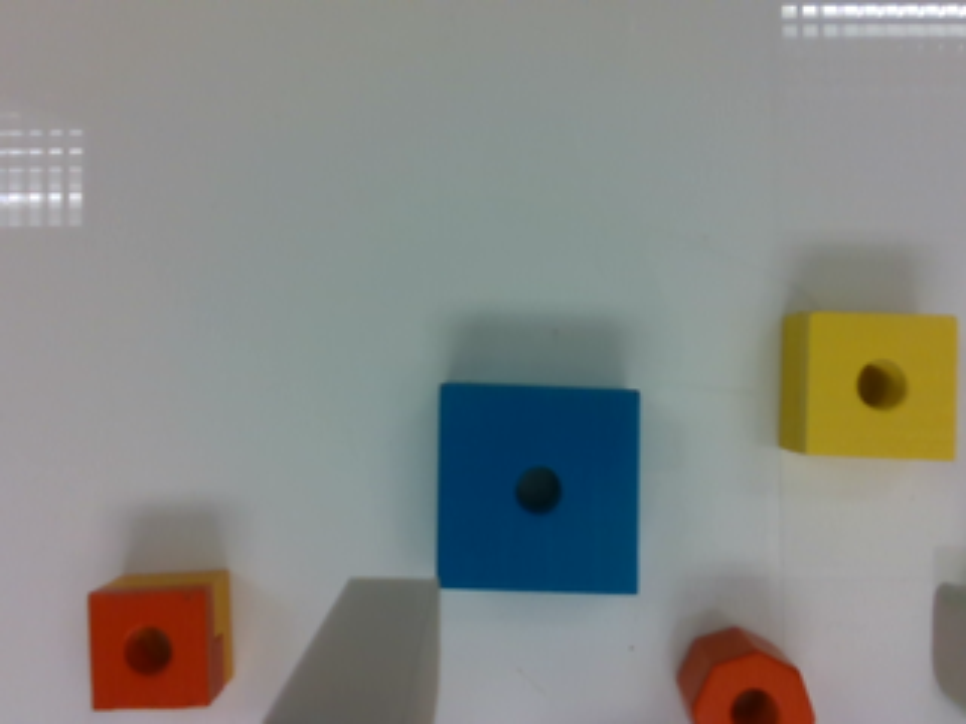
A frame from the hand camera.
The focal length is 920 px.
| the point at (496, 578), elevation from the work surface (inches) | 1 |
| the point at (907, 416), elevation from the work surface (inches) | 1 |
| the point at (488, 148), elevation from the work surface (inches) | 0 |
